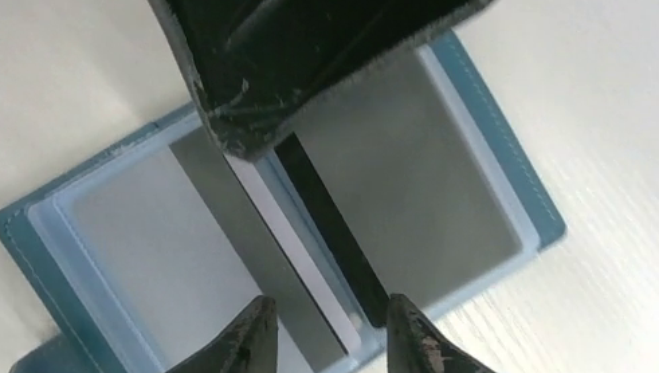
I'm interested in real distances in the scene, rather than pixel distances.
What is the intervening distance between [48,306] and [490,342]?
0.146 metres

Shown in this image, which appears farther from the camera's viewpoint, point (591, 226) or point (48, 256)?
point (591, 226)

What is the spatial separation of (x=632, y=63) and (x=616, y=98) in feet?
0.048

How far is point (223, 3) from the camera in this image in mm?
107

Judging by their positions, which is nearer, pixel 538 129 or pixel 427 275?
pixel 427 275

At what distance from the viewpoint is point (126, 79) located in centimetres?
18.9

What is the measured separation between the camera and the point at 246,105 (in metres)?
0.127

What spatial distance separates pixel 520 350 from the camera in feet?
0.658

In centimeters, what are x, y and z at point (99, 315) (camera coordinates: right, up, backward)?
(-7.0, -3.9, -17.3)

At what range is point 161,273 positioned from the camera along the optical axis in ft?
0.581

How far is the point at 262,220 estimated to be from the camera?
0.182m

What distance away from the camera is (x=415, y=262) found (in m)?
0.184

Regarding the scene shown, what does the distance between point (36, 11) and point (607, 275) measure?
0.697 feet

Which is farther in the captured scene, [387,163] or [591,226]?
[591,226]

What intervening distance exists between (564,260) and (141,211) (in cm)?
14.6

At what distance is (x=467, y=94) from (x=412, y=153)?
0.096ft

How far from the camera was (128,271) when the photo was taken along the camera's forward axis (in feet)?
0.575

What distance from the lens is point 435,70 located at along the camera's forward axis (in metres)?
0.190

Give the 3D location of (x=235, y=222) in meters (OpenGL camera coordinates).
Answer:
(-0.029, -0.011, -0.181)

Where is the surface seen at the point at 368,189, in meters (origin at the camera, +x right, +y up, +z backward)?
(0.012, -0.001, -0.183)
